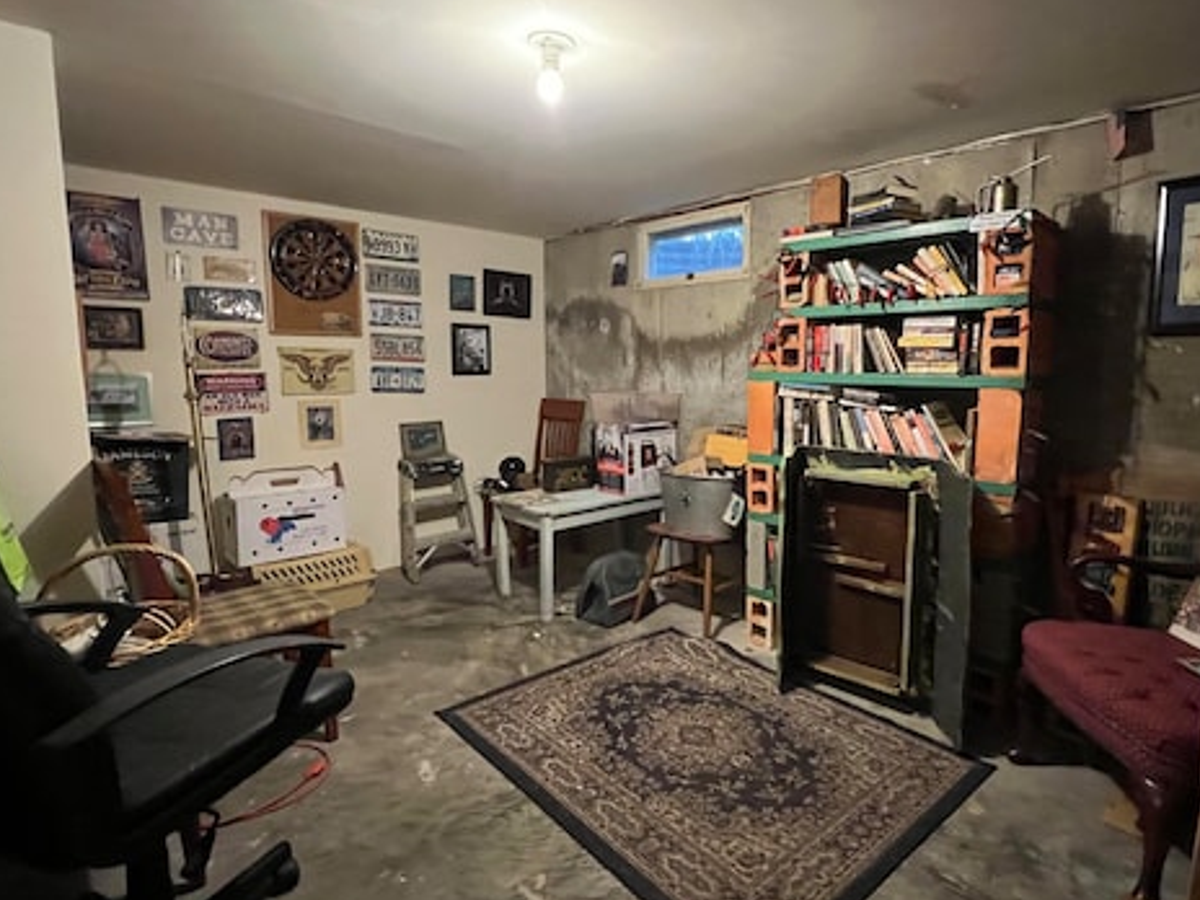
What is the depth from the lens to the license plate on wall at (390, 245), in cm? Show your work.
Edge pixels: (361, 242), (420, 249)
True size parallel to the image plane ~ 36.7 cm
Apparent size = sqrt((420 - 361)**2 + (249 - 242)**2) = 59 px
Focal length ~ 640 px
Distance from the camera = focal length * true size / apparent size = 640 * 36.7 / 59 = 398.1 cm
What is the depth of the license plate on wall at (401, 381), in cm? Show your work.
Edge pixels: (370, 379), (426, 380)
True size parallel to the image plane ~ 35.8 cm
Apparent size = sqrt((426 - 370)**2 + (380 - 379)**2) = 56 px
Distance from the camera = focal length * true size / apparent size = 640 * 35.8 / 56 = 409.1 cm
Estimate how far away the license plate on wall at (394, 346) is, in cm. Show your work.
Edge pixels: (369, 346), (425, 349)
True size parallel to the image plane ~ 35.3 cm
Apparent size = sqrt((425 - 369)**2 + (349 - 346)**2) = 56 px
Distance from the camera = focal length * true size / apparent size = 640 * 35.3 / 56 = 403.4 cm
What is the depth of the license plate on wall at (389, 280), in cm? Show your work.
Edge pixels: (364, 278), (421, 282)
True size parallel to the image plane ~ 35.8 cm
Apparent size = sqrt((421 - 364)**2 + (282 - 278)**2) = 57 px
Distance from the camera = focal length * true size / apparent size = 640 * 35.8 / 57 = 402.0 cm
